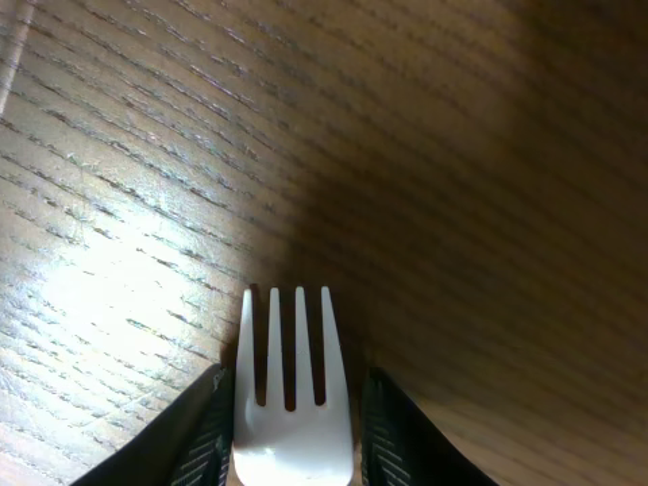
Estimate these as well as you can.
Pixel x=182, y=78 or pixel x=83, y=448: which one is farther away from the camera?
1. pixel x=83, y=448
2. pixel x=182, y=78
1
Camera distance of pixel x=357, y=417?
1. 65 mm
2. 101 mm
2
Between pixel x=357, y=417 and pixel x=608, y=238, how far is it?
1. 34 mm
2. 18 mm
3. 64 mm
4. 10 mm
3
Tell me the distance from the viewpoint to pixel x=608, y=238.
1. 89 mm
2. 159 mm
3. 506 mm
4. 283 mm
1
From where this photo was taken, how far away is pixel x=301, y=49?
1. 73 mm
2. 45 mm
1
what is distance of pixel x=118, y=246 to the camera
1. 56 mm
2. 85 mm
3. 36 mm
2
